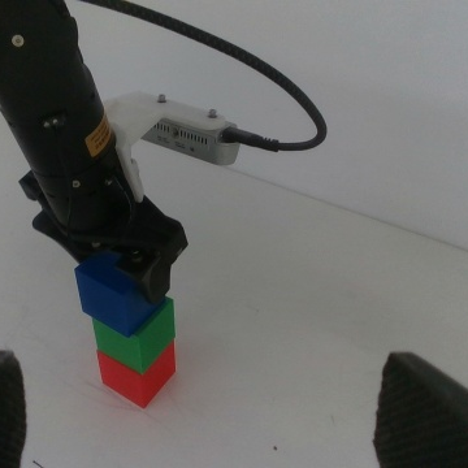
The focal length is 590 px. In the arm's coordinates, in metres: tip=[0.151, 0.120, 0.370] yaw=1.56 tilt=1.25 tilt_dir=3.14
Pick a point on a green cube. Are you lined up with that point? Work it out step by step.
Green cube: pixel (135, 350)
Going straight down, the gripper lands: below the picture
Error right in the picture ≈ -0.041 m
Error up in the picture ≈ 0.242 m
Picture right, in the arm's axes = (cos(yaw), sin(yaw)) = (cos(1.56), sin(1.56)) = (0.011, 1.000)
Picture up, in the arm's axes = (-sin(yaw), cos(yaw)) = (-1.000, 0.011)
Move = error right × picture right + error up × picture up = -0.041 × (0.011, 1.000) + 0.242 × (-1.000, 0.011) = (-0.242, -0.038) m
Goal = tip + move = (0.151, 0.120) + (-0.242, -0.038) = (-0.091, 0.082) m
Length of the move = √((-0.242)² + (-0.038)²) = 0.245 m
Lined up (within 0.02 m)? 0.245 ≥ 0.02, so no
